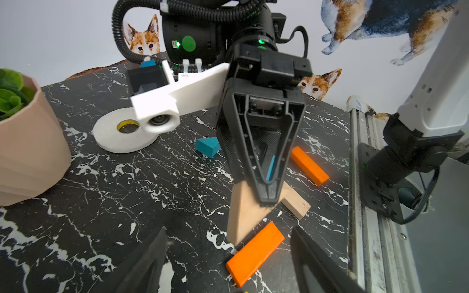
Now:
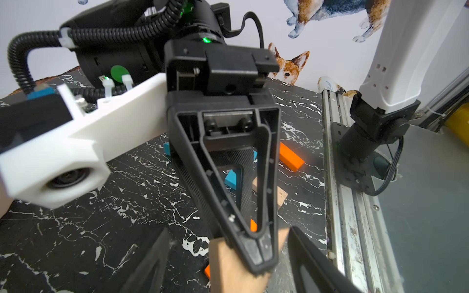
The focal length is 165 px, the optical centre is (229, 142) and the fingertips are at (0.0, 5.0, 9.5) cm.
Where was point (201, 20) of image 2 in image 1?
[261, 24]
